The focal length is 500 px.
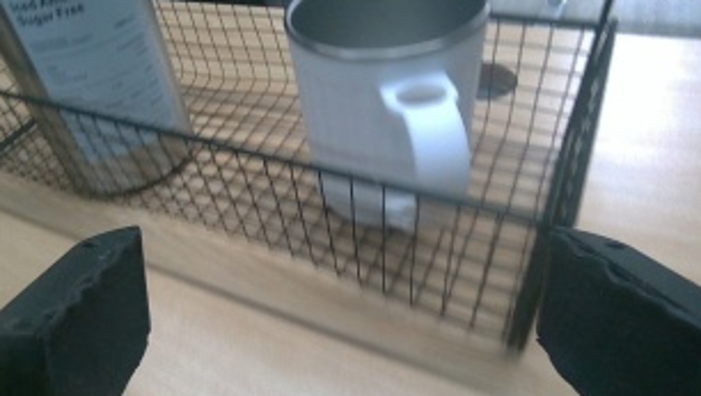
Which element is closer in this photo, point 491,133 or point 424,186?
point 424,186

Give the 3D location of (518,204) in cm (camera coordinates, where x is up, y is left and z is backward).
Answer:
(-0.4, -8.6, -26.9)

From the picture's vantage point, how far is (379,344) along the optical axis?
0.216m

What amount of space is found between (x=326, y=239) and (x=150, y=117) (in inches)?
4.90

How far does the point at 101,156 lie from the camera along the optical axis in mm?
278

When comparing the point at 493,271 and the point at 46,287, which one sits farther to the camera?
the point at 493,271

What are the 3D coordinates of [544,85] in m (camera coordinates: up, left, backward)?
(0.074, -0.127, -0.350)

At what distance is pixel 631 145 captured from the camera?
30.0 centimetres

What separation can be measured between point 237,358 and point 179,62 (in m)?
0.293

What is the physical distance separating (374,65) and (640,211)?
0.531ft

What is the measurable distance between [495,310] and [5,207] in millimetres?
300

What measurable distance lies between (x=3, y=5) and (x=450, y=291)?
0.245m

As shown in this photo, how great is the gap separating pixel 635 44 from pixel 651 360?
366 mm

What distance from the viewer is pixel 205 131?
34.3cm

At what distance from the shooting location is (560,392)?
0.197 m

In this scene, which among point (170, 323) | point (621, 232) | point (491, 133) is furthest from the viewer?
point (491, 133)

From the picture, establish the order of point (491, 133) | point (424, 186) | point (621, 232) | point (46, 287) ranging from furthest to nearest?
point (491, 133)
point (621, 232)
point (424, 186)
point (46, 287)

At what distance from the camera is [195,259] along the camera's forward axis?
0.845ft

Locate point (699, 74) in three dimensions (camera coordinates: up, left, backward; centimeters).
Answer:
(7.8, -22.1, -34.5)

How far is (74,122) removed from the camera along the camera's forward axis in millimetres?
260

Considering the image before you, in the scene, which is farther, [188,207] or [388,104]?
[188,207]

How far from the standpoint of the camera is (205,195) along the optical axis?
29.5 cm

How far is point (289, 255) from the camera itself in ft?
0.838
